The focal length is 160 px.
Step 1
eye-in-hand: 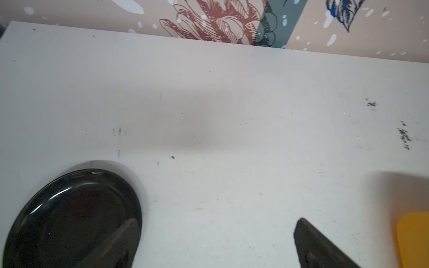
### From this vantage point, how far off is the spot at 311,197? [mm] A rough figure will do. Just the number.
282

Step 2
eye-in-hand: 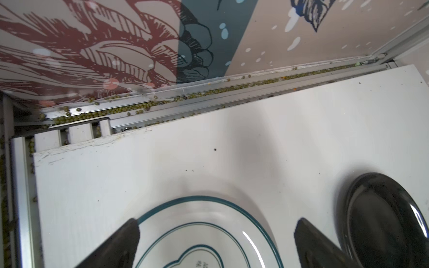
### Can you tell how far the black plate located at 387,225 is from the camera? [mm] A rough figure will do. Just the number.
215

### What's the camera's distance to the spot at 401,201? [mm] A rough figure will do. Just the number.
224

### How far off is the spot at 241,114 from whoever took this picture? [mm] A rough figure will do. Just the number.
221

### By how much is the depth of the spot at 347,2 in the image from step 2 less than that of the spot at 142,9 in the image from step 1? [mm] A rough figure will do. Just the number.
109

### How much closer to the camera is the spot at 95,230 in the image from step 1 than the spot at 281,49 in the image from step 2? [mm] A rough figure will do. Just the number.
51

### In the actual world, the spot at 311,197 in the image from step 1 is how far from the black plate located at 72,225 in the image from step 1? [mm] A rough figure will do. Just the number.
358

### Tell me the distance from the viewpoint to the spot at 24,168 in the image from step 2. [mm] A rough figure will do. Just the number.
153

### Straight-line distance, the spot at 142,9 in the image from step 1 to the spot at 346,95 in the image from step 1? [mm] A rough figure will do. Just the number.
478

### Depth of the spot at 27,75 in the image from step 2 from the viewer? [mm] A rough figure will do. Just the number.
163

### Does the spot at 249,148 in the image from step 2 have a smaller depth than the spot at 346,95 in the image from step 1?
Yes

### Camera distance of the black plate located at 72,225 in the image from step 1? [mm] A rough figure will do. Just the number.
213

